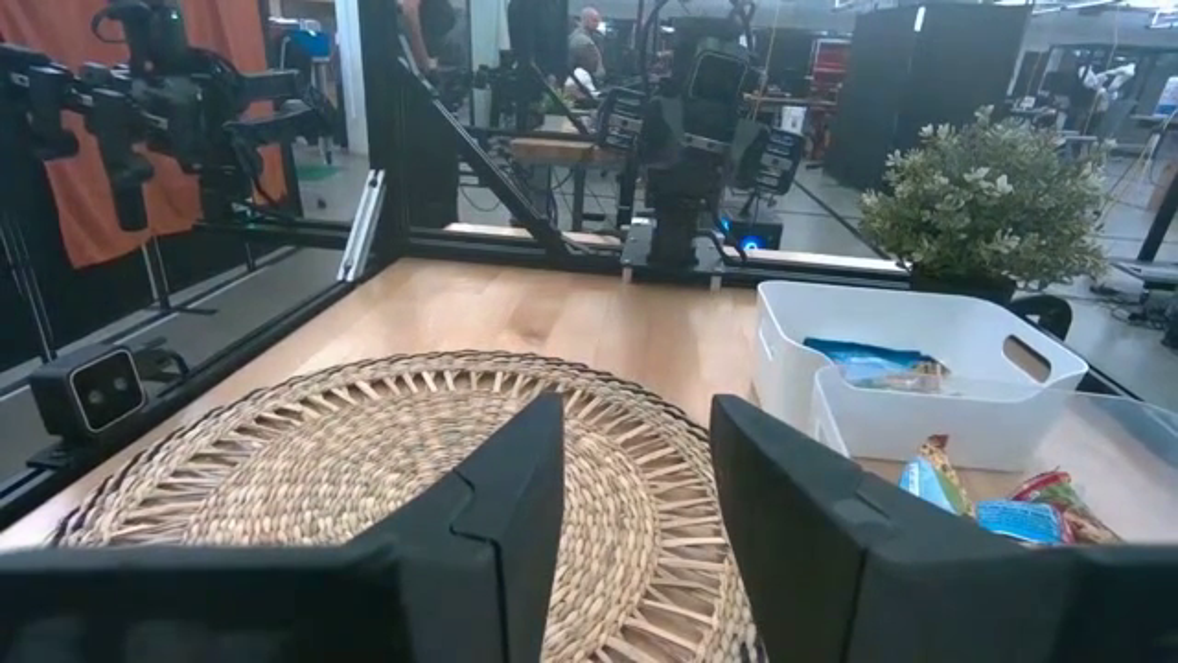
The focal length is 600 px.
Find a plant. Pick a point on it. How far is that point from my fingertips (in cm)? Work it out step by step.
Where the fingertips would meet: at (643, 430), depth ≈ 10.9 cm
Plant: at (987, 212), depth ≈ 48.5 cm
Ahead = object depth - fingertip depth = 48.5 - 10.9 = 37.6 cm
Right of the fingertips ≈ 31.9 cm
Down from the fingertips ≈ -11.3 cm
Straight-line distance = √(ahead² + right² + down²) = √(37.6² + 31.9² + (-11.3)²) = 50.6 cm
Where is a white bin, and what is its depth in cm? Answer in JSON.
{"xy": [963, 330], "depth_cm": 48.3}
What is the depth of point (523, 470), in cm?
7.4
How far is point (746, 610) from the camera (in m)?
0.281
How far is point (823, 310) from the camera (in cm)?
49.9
